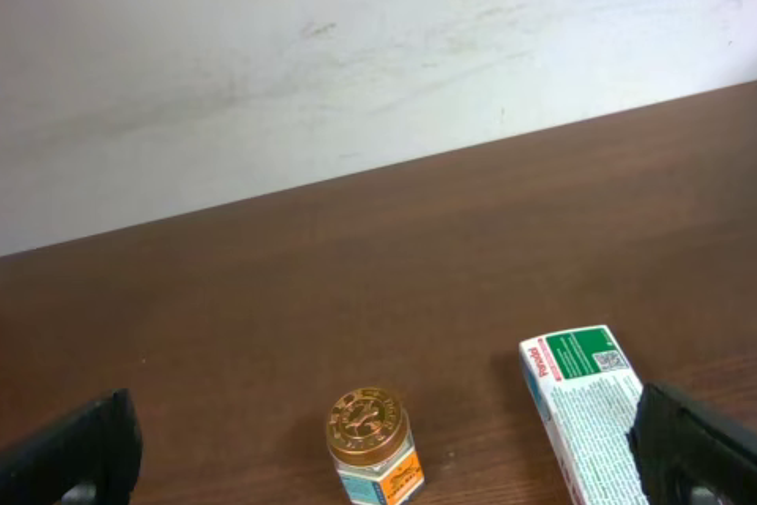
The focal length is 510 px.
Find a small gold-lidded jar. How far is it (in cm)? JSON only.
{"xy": [369, 442], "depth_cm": 23.4}
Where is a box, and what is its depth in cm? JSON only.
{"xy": [584, 382], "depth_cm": 26.1}
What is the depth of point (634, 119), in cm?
59.6
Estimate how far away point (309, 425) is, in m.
0.32
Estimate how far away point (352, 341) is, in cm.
37.3
